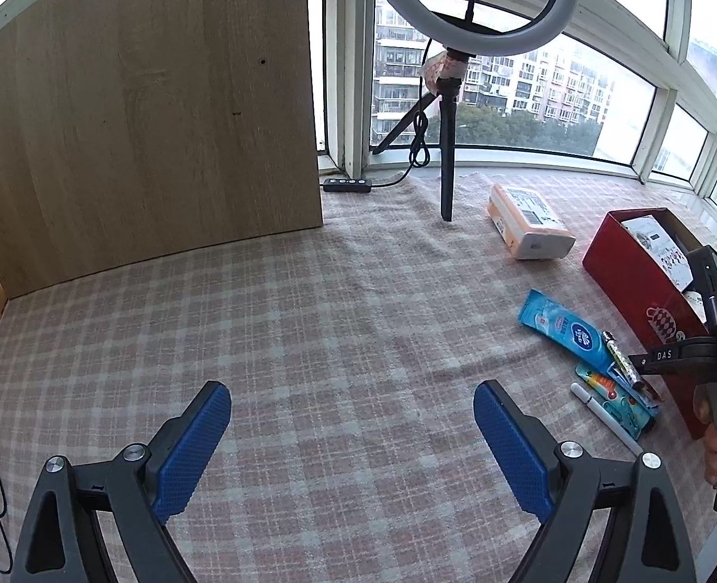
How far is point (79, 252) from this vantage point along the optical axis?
309 millimetres

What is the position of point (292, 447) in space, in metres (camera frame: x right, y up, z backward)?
(-0.050, -0.117, -0.219)

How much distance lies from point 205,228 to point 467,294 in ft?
1.018

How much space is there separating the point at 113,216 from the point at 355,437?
0.369 metres

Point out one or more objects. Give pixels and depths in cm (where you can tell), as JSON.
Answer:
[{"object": "wooden board", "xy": [147, 110], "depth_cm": 25.3}, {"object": "tripod", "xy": [448, 182], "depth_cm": 39.3}, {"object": "red box", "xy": [640, 278]}]

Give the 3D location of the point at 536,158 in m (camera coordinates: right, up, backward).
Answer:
(0.382, 0.284, -0.572)

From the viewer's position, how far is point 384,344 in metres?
0.284

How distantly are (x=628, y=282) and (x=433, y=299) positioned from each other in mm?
259

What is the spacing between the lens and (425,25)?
261 millimetres

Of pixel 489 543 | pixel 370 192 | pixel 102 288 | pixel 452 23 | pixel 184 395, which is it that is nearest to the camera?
pixel 489 543

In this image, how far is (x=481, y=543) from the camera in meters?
0.167

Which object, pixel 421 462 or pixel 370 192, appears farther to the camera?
pixel 370 192

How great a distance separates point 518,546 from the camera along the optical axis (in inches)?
6.32

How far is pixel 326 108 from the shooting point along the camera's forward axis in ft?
1.423

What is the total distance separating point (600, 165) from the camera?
62.0 cm

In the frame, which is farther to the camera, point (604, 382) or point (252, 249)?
point (252, 249)

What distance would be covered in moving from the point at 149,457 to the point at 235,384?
7.77 inches

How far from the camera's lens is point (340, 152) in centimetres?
46.2
